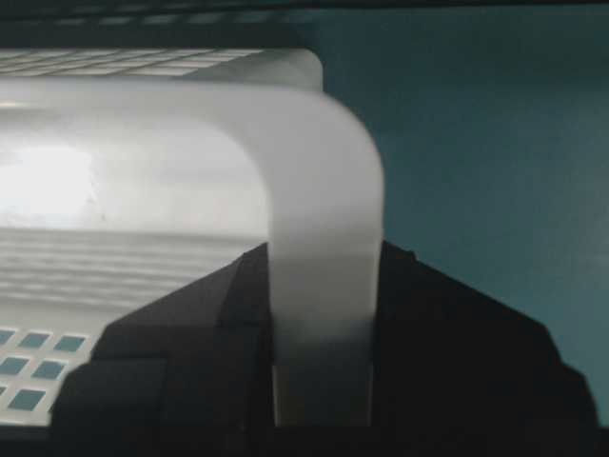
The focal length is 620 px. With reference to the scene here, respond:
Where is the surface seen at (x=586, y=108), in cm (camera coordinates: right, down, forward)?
(8.8, -4.0, 19.1)

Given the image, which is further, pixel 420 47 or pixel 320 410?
pixel 420 47

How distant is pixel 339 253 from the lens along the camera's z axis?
9.9 cm

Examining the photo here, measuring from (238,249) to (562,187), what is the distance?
4.50 inches

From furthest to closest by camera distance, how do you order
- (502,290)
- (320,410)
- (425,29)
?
(502,290), (425,29), (320,410)

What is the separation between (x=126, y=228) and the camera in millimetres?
235

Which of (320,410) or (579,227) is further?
(579,227)

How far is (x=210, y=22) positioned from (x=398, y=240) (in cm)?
9.7

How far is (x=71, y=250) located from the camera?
241 mm

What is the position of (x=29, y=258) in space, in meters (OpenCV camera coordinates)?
(-0.108, 0.008, 0.246)

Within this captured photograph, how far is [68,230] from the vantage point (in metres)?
0.240

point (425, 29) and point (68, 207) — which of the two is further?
point (68, 207)

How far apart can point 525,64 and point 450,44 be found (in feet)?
0.078

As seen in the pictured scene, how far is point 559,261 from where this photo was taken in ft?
0.706

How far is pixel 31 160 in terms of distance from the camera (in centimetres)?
22.6

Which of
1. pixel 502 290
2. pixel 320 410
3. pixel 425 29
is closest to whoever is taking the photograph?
pixel 320 410

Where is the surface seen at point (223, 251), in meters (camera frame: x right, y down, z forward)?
(-0.029, 0.005, 0.230)

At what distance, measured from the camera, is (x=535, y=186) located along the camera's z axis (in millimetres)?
205

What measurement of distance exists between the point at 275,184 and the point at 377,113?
0.114 m

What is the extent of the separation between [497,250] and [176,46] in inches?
5.07

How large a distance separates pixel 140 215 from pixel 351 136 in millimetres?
155

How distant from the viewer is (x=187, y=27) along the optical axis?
7.73 inches

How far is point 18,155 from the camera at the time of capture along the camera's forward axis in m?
0.226
